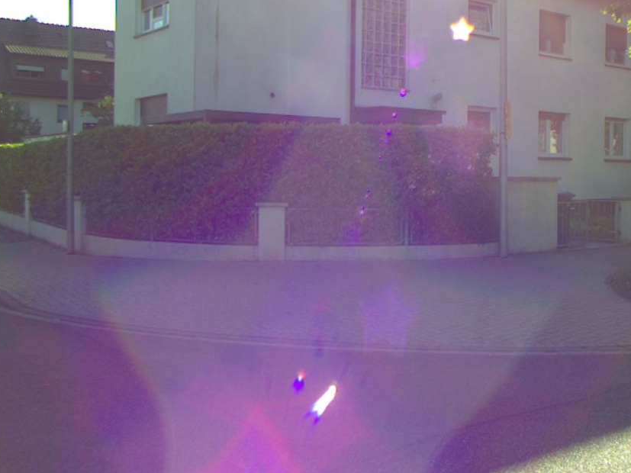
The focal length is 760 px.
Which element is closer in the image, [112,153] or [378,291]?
[378,291]

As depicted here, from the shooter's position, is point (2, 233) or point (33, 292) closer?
point (33, 292)

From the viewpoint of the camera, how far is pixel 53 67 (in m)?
53.5

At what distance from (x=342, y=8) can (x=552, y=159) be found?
791 cm

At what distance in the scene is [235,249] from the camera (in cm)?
1203

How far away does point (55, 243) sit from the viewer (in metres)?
15.2

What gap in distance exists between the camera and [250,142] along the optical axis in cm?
1190

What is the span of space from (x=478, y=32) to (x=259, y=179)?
31.5 feet

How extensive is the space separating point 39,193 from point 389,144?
859 centimetres

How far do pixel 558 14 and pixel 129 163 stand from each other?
45.4 ft

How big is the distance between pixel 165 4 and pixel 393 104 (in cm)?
674

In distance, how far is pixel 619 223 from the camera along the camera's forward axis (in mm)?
14933

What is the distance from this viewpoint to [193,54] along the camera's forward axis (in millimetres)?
17310

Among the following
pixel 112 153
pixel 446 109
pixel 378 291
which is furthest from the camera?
pixel 446 109

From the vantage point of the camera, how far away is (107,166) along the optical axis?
13.1m

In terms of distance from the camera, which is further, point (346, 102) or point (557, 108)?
point (557, 108)

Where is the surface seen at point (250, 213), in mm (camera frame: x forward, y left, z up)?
(11944, 995, 364)

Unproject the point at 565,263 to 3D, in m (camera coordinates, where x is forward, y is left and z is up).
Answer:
(11.42, -3.82, -0.39)

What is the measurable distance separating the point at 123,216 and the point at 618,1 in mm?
8373

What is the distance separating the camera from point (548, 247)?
13.3 metres

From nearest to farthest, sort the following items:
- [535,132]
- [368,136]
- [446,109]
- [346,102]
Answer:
[368,136]
[346,102]
[446,109]
[535,132]

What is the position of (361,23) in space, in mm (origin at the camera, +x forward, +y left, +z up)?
(16816, -1042, 4654)

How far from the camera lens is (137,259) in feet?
39.9
